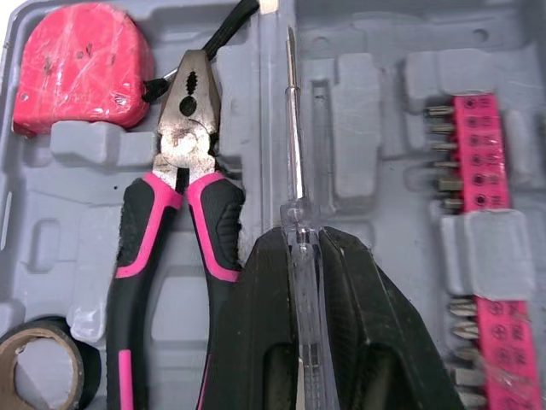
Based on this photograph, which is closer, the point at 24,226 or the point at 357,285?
the point at 357,285

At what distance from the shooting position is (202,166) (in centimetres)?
13.7

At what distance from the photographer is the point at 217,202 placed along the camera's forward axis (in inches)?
5.14

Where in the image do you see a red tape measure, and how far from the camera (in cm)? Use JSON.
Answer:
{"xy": [82, 68], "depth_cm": 14.5}

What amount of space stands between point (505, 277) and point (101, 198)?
0.161 metres

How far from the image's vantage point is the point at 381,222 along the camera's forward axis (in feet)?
0.429

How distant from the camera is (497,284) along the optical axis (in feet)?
0.377

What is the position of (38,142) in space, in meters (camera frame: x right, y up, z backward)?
(-0.111, 0.029, -0.155)

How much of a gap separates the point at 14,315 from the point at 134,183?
0.249 ft

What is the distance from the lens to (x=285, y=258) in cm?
8.1

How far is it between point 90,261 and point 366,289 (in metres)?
0.115

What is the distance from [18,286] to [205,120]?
4.24 inches

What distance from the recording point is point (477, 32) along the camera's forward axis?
0.144 meters

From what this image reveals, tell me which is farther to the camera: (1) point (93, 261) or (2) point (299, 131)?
(1) point (93, 261)

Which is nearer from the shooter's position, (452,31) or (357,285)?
(357,285)

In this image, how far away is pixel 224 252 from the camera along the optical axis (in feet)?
0.416

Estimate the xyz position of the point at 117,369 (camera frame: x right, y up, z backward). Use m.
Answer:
(-0.057, -0.059, -0.120)

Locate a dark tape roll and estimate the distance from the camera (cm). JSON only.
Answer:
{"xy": [42, 367], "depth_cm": 13.5}

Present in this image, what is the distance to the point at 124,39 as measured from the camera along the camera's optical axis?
0.145m
